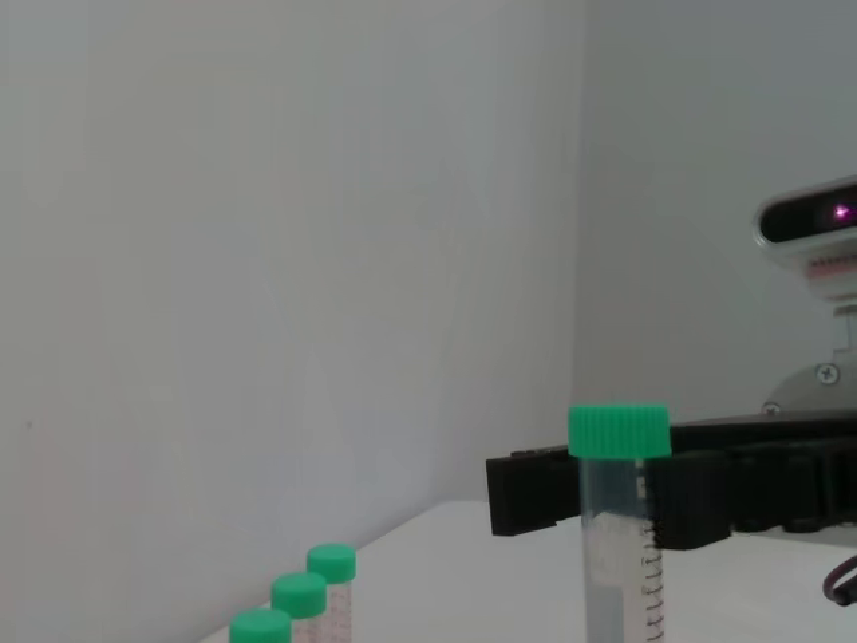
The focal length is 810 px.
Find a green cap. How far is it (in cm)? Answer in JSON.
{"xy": [335, 561], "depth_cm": 36.9}
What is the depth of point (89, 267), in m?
0.481
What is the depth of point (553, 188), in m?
1.060
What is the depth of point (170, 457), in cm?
53.9
